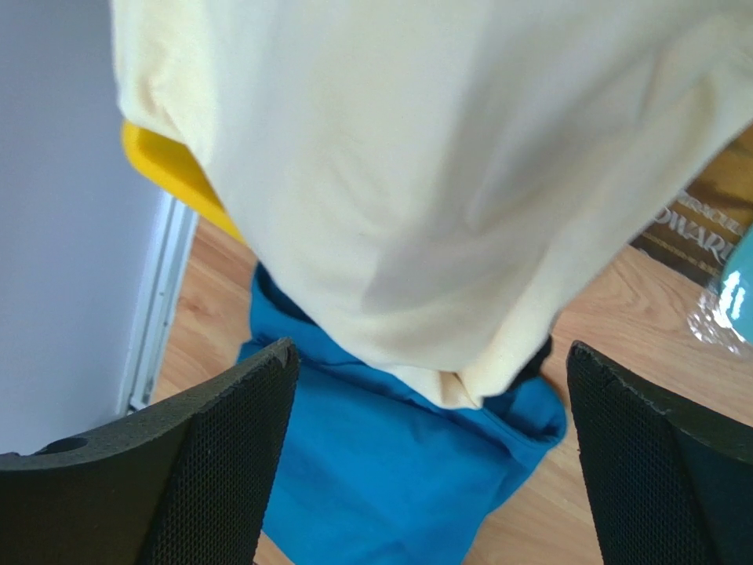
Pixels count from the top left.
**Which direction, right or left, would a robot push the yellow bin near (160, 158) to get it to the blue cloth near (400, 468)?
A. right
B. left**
A

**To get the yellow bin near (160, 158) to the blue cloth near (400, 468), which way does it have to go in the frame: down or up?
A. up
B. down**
B

